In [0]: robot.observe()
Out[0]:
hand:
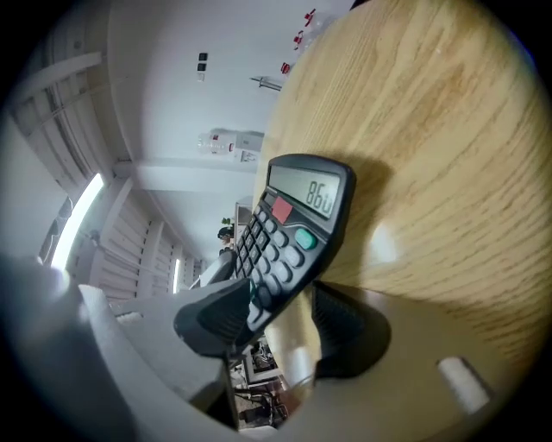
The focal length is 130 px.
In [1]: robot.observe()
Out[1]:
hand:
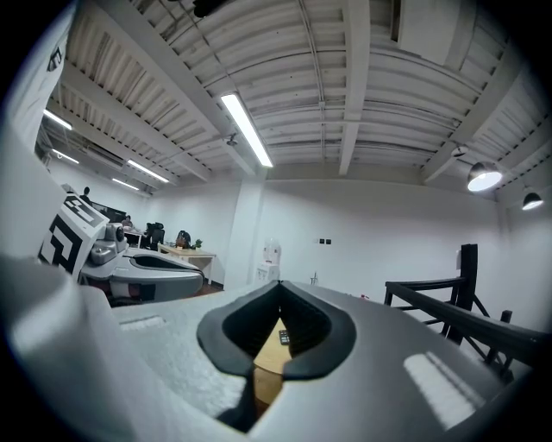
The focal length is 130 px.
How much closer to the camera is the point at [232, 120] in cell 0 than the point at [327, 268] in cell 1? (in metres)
0.66m
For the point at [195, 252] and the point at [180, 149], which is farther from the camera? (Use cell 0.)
the point at [195, 252]
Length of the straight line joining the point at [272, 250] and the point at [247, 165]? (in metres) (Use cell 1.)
1.57m
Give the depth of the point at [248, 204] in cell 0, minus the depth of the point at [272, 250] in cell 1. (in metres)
0.58m
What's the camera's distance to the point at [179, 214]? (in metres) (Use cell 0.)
2.45m
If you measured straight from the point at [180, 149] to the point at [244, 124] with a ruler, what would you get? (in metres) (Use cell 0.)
0.92m
